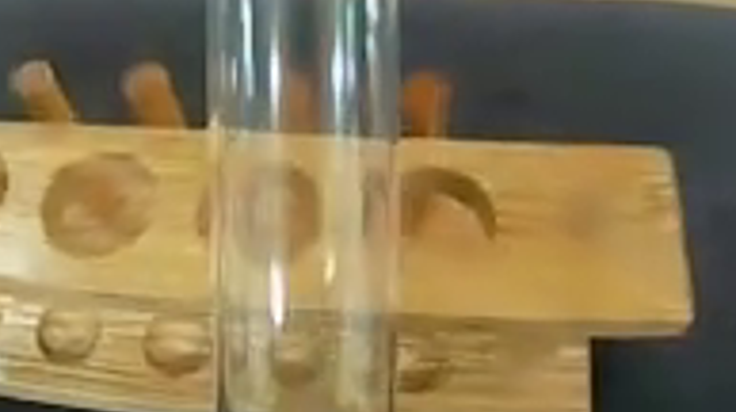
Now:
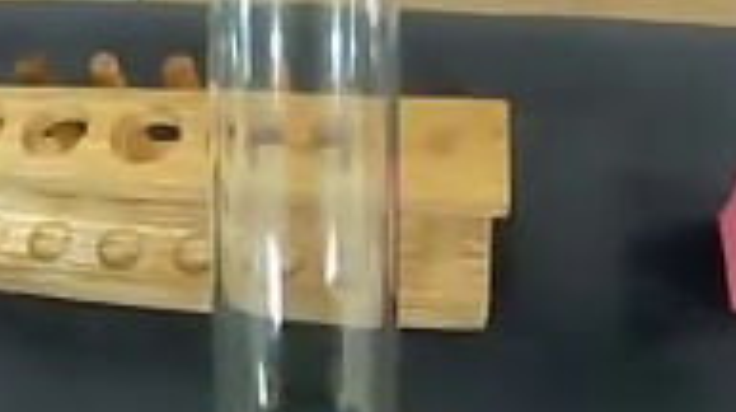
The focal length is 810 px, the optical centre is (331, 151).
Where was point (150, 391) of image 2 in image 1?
out of view
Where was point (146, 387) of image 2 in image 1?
out of view
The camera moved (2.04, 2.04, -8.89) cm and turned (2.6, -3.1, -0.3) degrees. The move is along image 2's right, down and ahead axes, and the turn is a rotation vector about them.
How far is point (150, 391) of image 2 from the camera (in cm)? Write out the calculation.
Same point in image 1: out of view, so can't triangulate
Depth ≈ 27.4 cm
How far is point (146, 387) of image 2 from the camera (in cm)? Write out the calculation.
Same point in image 1: out of view, so can't triangulate
Depth ≈ 27.5 cm
